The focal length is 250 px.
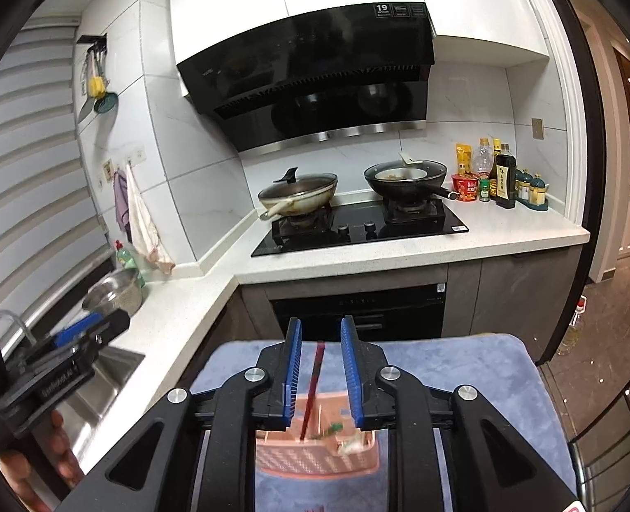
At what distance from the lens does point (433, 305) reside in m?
0.77

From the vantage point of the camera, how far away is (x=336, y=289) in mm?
790

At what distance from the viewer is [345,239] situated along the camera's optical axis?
2.786ft

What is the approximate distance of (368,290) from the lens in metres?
0.78

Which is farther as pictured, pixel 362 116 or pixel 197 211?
pixel 362 116

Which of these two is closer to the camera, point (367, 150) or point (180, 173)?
point (180, 173)

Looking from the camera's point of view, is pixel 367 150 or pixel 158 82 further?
pixel 367 150

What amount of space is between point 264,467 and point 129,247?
3.105ft

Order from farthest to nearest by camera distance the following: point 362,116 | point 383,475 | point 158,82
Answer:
point 362,116, point 158,82, point 383,475

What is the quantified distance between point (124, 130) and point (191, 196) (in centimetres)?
37.6

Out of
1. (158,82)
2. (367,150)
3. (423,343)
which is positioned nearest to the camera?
(423,343)

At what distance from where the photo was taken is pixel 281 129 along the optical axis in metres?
1.02

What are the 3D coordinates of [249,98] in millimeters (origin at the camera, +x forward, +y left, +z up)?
(822, 252, 607)

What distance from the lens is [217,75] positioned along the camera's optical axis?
69.8cm

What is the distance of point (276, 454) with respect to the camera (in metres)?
0.23

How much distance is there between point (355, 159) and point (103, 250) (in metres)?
1.23

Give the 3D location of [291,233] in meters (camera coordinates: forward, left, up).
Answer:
(0.975, 0.090, 0.085)

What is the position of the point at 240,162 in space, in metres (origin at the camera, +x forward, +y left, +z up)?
(1.203, 0.381, 0.476)

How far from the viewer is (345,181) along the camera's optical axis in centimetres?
119.4

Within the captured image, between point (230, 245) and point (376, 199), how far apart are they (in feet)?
2.30

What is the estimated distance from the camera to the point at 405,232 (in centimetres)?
80.3

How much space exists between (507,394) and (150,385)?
69.2 centimetres

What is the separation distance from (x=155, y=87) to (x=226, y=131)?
0.43 m
